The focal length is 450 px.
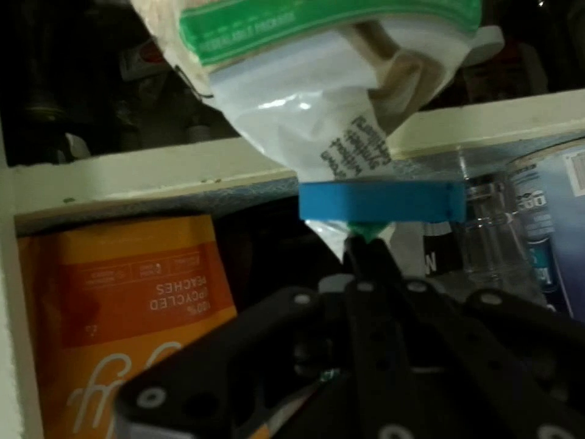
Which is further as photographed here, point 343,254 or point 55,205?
point 55,205

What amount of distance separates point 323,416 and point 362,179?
0.293 ft

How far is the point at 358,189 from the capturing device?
0.507 feet

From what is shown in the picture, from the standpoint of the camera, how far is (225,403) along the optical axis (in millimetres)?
86

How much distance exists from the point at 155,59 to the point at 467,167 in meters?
0.291

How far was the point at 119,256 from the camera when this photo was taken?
0.791 feet

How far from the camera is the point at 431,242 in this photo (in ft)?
1.415

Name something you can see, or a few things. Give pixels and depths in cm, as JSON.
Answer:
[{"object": "orange pouch", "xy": [133, 317], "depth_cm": 24.2}]

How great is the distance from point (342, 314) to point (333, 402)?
0.121 feet

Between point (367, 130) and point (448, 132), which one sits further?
point (448, 132)

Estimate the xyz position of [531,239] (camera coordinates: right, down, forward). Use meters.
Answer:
(0.191, 0.016, 0.363)

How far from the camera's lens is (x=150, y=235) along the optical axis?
249mm

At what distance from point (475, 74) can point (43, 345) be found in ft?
1.350

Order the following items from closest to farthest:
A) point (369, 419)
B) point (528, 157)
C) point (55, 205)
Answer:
point (369, 419), point (55, 205), point (528, 157)

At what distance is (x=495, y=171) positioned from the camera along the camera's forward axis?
0.390 metres

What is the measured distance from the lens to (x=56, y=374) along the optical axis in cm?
23.2

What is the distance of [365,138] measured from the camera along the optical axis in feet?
0.488

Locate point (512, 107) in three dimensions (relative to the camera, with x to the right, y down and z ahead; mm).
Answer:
(131, -67, 271)
